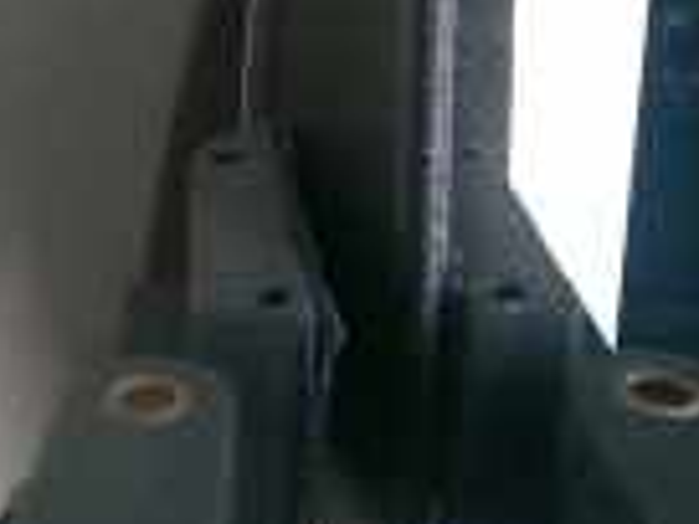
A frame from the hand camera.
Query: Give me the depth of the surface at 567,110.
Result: 39.1 centimeters, roughly.
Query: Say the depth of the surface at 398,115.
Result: Estimated at 8.4 centimeters.
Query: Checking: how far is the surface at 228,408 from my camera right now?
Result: About 7.2 centimeters from the camera.
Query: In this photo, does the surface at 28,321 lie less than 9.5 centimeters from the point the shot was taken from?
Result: No.
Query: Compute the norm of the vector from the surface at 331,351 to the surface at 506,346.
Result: Best guess: 1.3 centimeters.
